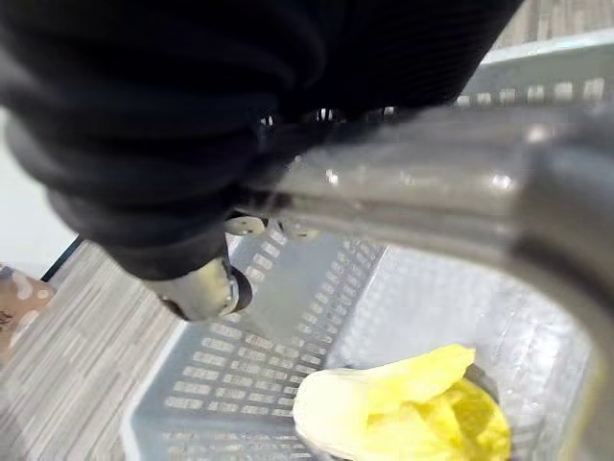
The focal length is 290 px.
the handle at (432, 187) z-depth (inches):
2
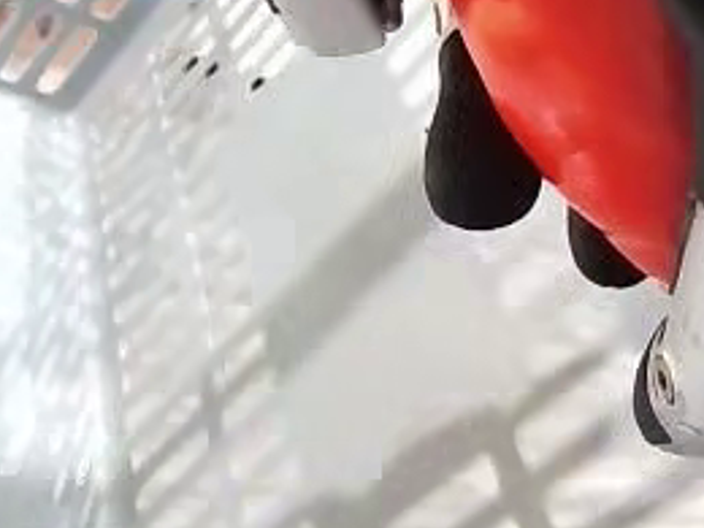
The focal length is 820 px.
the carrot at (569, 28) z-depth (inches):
4
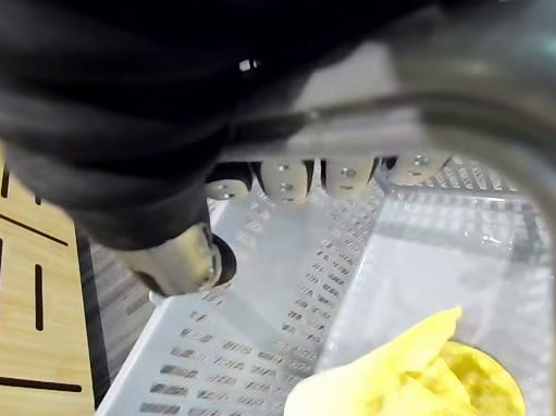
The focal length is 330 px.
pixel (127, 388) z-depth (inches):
8
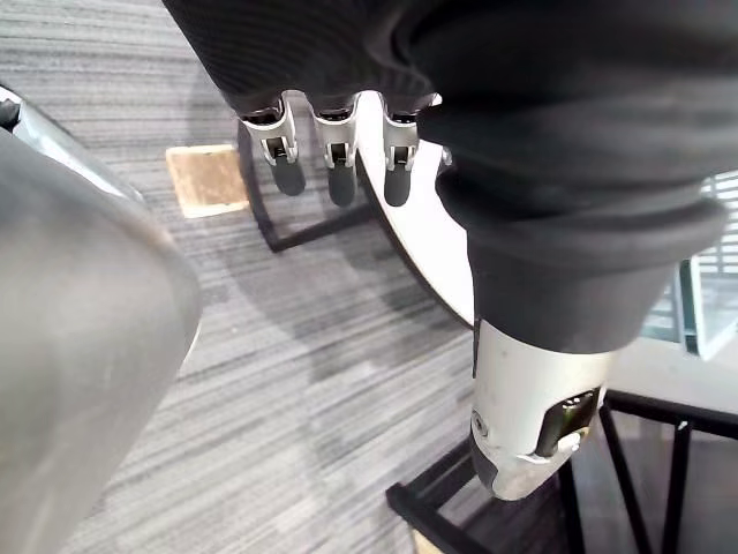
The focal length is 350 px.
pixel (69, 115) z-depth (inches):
17
